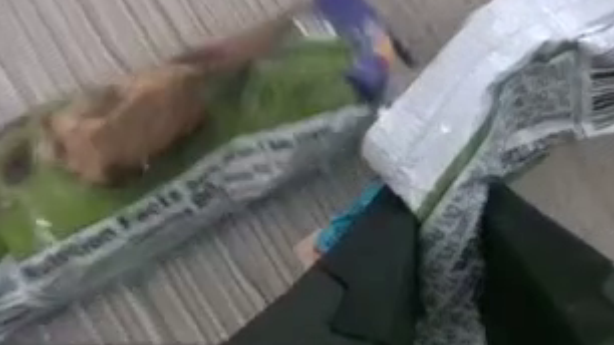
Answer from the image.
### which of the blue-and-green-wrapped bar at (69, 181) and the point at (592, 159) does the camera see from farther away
The point at (592, 159) sits farther back.

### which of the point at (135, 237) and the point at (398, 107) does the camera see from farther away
The point at (135, 237) sits farther back.

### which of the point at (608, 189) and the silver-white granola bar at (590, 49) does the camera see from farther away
The point at (608, 189) sits farther back.

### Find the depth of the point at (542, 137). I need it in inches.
Somewhere near 3.7 inches.

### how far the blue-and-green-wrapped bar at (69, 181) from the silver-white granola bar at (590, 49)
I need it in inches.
Around 3.2 inches, point to point.

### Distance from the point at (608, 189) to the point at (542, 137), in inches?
Around 1.8 inches.

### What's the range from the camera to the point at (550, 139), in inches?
Looks like 3.7 inches.

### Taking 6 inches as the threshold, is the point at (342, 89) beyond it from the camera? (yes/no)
no

